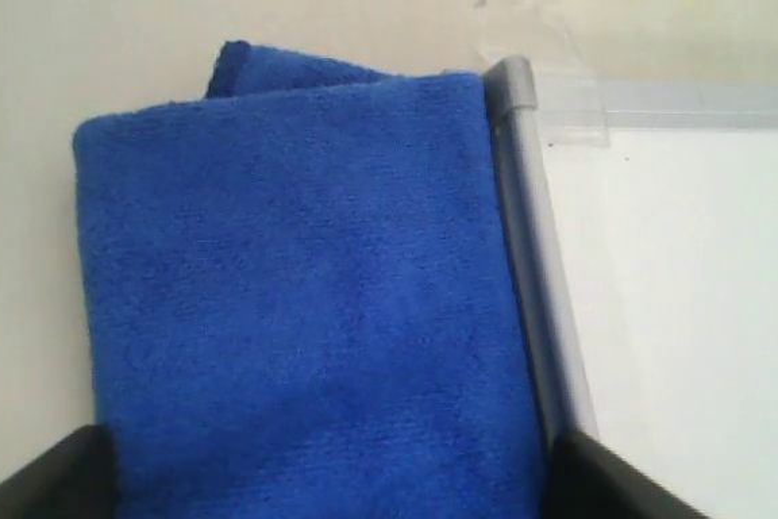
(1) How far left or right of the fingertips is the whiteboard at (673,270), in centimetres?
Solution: Right 8.7 cm
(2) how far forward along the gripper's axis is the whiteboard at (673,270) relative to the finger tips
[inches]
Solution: About 2.5 in
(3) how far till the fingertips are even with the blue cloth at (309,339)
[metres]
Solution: About 0.007 m
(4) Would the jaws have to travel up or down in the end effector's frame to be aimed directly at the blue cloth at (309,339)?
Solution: Up
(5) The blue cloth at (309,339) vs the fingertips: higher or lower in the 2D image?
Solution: Higher
